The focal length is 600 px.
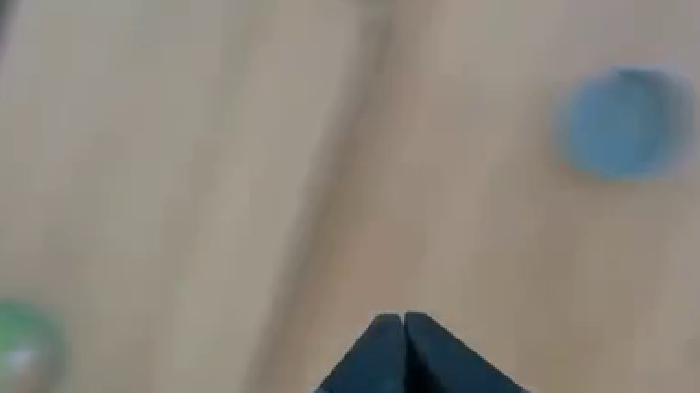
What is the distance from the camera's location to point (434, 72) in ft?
1.264

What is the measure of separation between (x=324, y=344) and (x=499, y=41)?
22.4 cm

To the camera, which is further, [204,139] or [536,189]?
[536,189]

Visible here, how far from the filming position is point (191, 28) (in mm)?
338

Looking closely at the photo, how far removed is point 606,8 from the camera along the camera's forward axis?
387 millimetres

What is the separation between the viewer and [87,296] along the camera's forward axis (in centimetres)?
33.6

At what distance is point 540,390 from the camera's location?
387 millimetres

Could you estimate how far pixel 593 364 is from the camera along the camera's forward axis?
15.27 inches

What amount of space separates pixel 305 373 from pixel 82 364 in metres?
0.136

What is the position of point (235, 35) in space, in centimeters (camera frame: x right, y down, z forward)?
(-6.4, -8.9, 33.8)

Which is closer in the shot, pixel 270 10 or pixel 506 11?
pixel 270 10

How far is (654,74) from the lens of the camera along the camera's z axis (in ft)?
1.181

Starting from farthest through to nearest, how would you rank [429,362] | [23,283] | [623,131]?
[623,131], [23,283], [429,362]

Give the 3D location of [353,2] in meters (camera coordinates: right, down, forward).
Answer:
(0.002, -0.107, 0.339)

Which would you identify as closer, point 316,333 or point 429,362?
point 429,362

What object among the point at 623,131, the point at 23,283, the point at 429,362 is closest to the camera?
the point at 429,362

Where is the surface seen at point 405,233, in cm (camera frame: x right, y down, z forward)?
(3.5, 2.4, 38.5)

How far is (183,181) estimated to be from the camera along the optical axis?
337 millimetres

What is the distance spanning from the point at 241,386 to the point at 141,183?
129 millimetres

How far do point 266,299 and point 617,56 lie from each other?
0.268m

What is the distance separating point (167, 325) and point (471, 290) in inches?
7.51

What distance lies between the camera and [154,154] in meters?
0.337

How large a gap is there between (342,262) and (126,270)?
0.131 metres
